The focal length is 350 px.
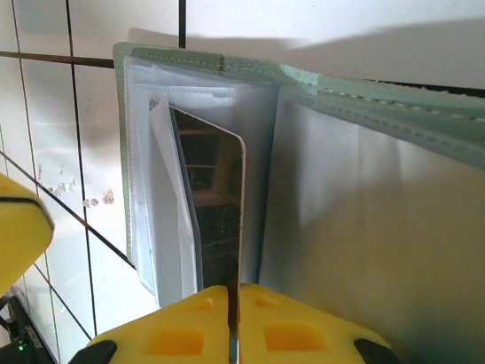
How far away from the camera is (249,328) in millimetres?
68

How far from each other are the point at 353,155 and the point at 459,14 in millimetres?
34

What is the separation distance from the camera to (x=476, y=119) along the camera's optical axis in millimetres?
64

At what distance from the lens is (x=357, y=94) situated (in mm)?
79

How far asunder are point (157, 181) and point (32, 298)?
0.368m

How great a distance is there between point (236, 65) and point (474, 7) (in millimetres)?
59

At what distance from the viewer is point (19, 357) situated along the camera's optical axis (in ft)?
1.242

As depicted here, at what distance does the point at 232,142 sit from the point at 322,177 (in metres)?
0.025

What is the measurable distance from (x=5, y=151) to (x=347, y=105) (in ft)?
1.202

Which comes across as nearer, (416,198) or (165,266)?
(416,198)

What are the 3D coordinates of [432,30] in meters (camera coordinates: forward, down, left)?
(0.068, -0.029, -0.036)

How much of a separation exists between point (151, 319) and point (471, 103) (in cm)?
7.4

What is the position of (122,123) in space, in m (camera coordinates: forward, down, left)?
(0.158, -0.027, 0.055)

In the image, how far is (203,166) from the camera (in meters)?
0.093

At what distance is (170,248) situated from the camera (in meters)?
0.114

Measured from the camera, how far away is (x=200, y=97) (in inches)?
3.60

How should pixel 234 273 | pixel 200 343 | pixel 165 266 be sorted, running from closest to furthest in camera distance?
pixel 200 343
pixel 234 273
pixel 165 266

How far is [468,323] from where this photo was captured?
0.236 ft

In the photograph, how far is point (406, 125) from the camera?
7.3 centimetres

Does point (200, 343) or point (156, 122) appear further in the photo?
point (156, 122)

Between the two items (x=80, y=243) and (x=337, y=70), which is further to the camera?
(x=80, y=243)

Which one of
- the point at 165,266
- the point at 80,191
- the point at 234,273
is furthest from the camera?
the point at 80,191

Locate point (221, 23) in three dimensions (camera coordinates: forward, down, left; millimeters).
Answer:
(105, -48, 7)
